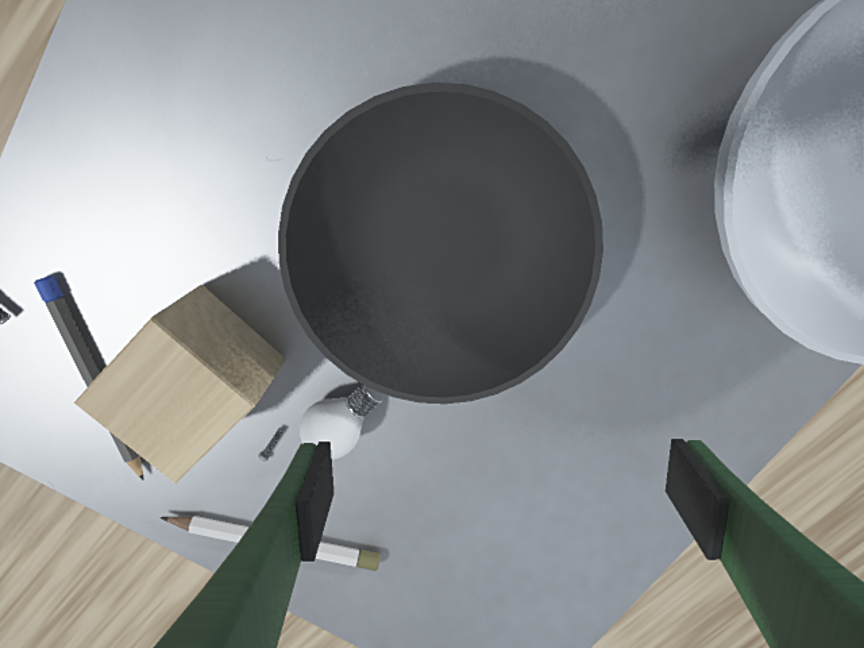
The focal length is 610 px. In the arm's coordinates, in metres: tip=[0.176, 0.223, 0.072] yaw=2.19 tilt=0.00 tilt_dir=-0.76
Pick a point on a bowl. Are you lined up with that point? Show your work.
Bowl: pixel (440, 243)
Spot straight below the gripper: (466, 269)
Error right in the image ≈ -0.010 m
Error up in the image ≈ 0.011 m
Image right, in the arm's axes = (cos(yaw), sin(yaw)) = (cos(2.19), sin(2.19)) = (-0.580, 0.814)
Image up, in the arm's axes = (-sin(yaw), cos(yaw)) = (-0.814, -0.580)
Move = error right × image right + error up × image up = -0.010 × (-0.580, 0.814) + 0.011 × (-0.814, -0.580) = (-0.003, -0.015) m
Goal = tip + move = (0.176, 0.223) + (-0.003, -0.015) = (0.173, 0.208) m
Length of the move = √((-0.003)² + (-0.015)²) = 0.015 m
Lined up (within 0.02 m)? 0.015 < 0.02, so yes
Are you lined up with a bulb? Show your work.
Bulb: pixel (339, 420)
Spot straight below the gripper: (466, 269)
Error right in the image ≈ -0.056 m
Error up in the image ≈ -0.062 m
Image right, in the arm's axes = (cos(yaw), sin(yaw)) = (cos(2.19), sin(2.19)) = (-0.580, 0.814)
Image up, in the arm's axes = (-sin(yaw), cos(yaw)) = (-0.814, -0.580)
Move = error right × image right + error up × image up = -0.056 × (-0.580, 0.814) + (-0.062) × (-0.814, -0.580) = (0.083, -0.010) m
Goal = tip + move = (0.176, 0.223) + (0.083, -0.010) = (0.259, 0.213) m
Length of the move = √(0.083² + (-0.010)²) = 0.084 m
Lined up (within 0.02 m)? 0.084 ≥ 0.02, so no
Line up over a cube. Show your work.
Cube: pixel (182, 382)
Spot straight below the gripper: (466, 269)
Error right in the image ≈ -0.109 m
Error up in the image ≈ -0.032 m
Image right, in the arm's axes = (cos(yaw), sin(yaw)) = (cos(2.19), sin(2.19)) = (-0.580, 0.814)
Image up, in the arm's axes = (-sin(yaw), cos(yaw)) = (-0.814, -0.580)
Move = error right × image right + error up × image up = -0.109 × (-0.580, 0.814) + (-0.032) × (-0.814, -0.580) = (0.089, -0.070) m
Goal = tip + move = (0.176, 0.223) + (0.089, -0.070) = (0.265, 0.153) m
Length of the move = √(0.089² + (-0.070)²) = 0.113 m
Lined up already (within 0.02 m)? 0.113 ≥ 0.02, so no
